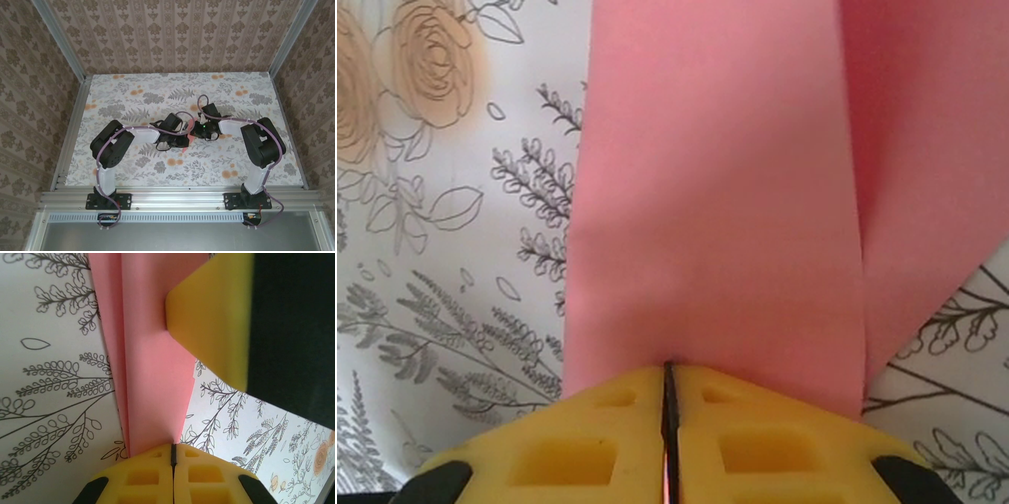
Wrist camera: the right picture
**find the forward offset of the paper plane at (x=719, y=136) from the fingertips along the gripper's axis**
0.5 centimeters

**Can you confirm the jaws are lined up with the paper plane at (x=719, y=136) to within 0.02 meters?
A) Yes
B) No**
B

